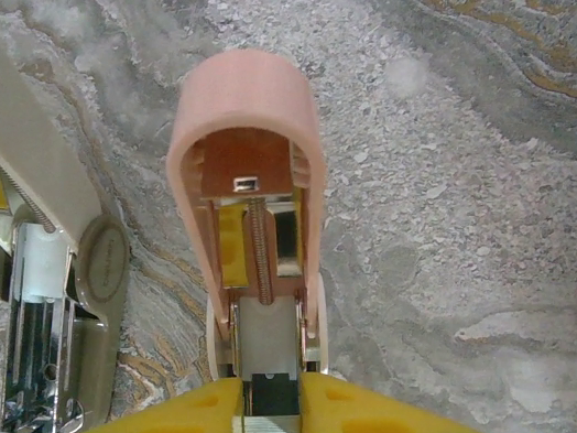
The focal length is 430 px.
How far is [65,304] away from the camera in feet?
0.337

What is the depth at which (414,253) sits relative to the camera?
0.120 meters

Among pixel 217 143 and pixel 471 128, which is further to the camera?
pixel 471 128

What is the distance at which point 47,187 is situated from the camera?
0.282 feet

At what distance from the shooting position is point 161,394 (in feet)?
0.388

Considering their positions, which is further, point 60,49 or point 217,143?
point 60,49

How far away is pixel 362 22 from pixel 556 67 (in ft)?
0.184

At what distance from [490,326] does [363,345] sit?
3.4 centimetres

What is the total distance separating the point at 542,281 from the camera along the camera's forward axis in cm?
11.8

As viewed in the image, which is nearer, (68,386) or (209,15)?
(68,386)

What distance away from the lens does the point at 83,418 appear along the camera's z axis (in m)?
0.111

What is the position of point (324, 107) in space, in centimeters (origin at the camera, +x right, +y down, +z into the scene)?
(1.0, -3.2, 12.7)

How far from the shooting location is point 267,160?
0.221 ft

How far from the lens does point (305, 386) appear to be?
83 mm

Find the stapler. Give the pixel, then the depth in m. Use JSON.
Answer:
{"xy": [245, 112], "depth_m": 0.054}

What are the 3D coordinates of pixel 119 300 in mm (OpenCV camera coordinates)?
(-48, 24, 118)

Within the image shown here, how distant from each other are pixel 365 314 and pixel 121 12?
119 millimetres

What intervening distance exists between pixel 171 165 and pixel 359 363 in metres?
0.084
